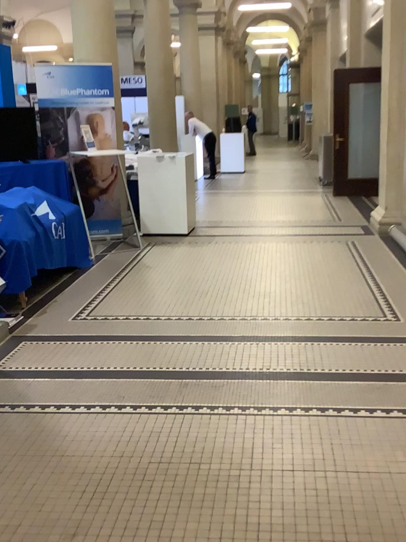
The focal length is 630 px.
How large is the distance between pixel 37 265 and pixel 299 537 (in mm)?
3389

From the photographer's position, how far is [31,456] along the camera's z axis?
2829 millimetres

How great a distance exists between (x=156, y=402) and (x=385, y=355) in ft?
4.65

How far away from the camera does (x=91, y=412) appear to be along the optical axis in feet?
10.6

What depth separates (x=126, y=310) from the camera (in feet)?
15.6

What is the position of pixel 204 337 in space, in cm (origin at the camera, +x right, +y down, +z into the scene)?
(1, 44, 421)

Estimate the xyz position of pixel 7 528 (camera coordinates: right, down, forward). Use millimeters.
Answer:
(-705, 928, 2379)

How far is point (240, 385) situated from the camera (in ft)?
11.4

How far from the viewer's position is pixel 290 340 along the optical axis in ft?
13.4

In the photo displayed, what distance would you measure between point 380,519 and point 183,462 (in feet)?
2.77

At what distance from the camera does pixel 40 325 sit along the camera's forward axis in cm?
448

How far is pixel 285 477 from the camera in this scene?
2588mm

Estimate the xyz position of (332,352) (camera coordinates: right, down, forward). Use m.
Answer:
(0.79, 0.50, 3.86)

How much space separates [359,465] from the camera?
104 inches

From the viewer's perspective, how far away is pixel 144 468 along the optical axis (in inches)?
106
